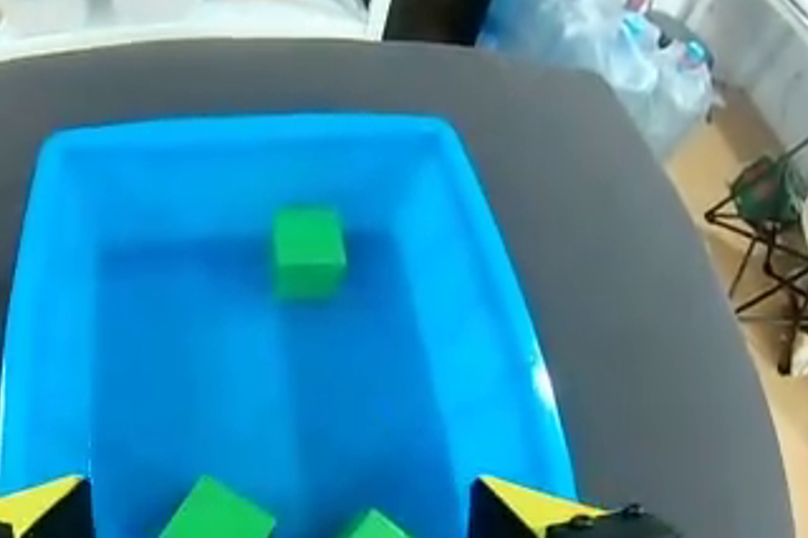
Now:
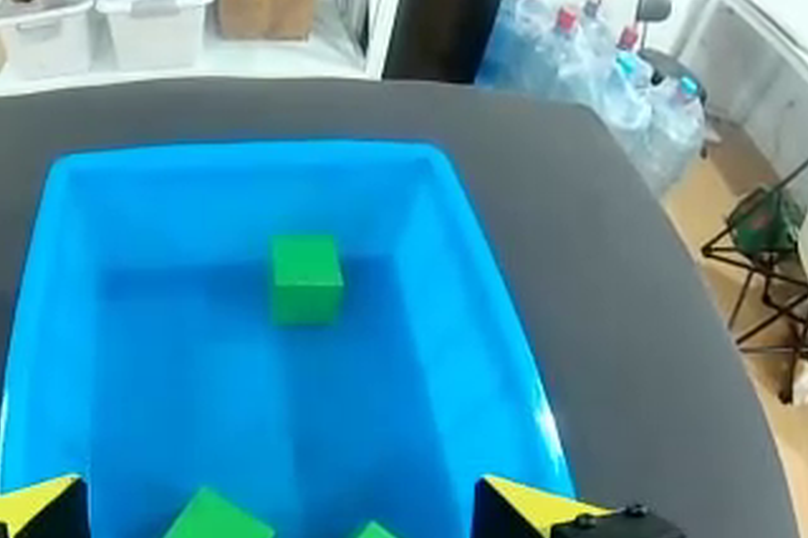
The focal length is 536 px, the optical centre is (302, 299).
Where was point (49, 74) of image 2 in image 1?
[45, 31]
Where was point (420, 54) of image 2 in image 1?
[422, 9]
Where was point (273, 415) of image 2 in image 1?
[275, 398]
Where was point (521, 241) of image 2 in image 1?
[528, 215]
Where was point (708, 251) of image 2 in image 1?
[711, 217]
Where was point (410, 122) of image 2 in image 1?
[417, 93]
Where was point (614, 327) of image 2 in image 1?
[621, 307]
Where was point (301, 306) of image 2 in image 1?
[303, 285]
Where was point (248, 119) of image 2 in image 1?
[248, 85]
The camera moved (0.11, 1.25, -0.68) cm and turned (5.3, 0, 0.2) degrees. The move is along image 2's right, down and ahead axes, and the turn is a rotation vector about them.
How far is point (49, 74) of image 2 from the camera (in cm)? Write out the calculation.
Same point in image 1: (45, 31)
Lens distortion: too large to triangulate
Depth ≈ 125.7 cm
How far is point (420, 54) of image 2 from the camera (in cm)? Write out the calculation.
Same point in image 1: (422, 9)
Lens distortion: too large to triangulate
Depth ≈ 142.8 cm
